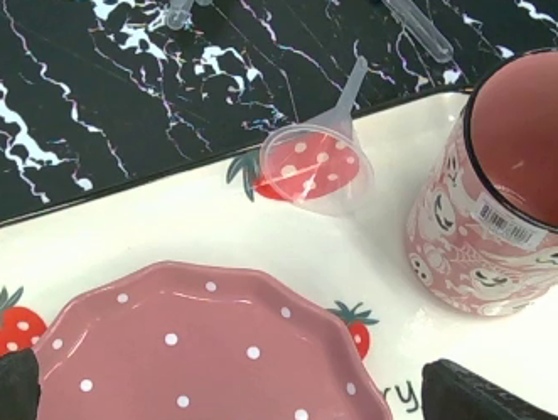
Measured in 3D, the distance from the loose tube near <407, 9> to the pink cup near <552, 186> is 172 millimetres.
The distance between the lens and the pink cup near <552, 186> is 334 millimetres.
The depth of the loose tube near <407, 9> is 448 millimetres.
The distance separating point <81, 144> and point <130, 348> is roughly 139 millimetres.
